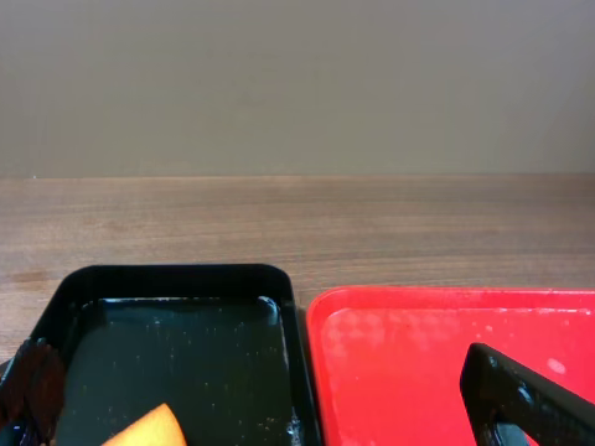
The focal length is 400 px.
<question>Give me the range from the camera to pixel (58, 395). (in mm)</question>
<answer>89 mm</answer>
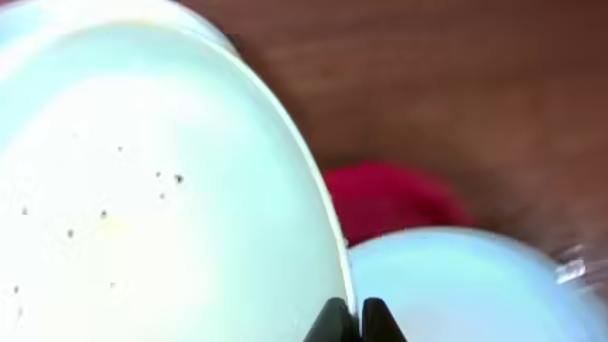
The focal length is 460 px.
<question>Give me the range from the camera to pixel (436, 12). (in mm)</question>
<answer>286 mm</answer>
